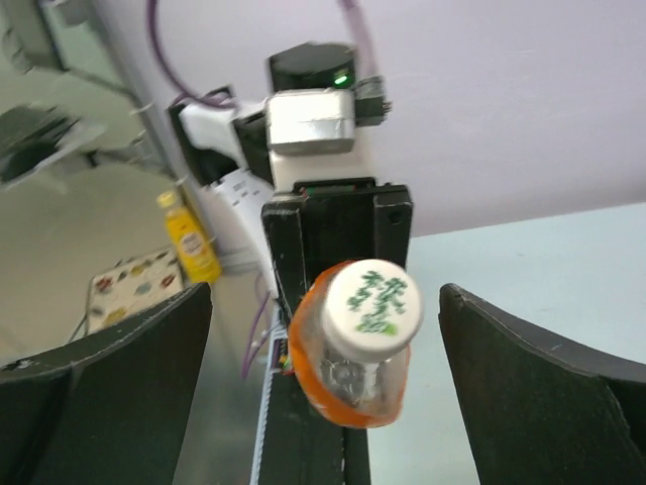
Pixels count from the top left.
How far back from the lens is the spot at pixel (373,469) (centimeters)? Digits only.

51.4

How far is the spot at pixel (390,95) from me, looking through this camera (centimeters)? Digits only.

74.1

Estimate the camera's range to the spot at pixel (503,279). Answer in centimeters. Digits only.

72.2

What's the 3D distance the spot at pixel (390,34) to the spot at pixel (390,95) (centimeters)? Digits only.

10.4

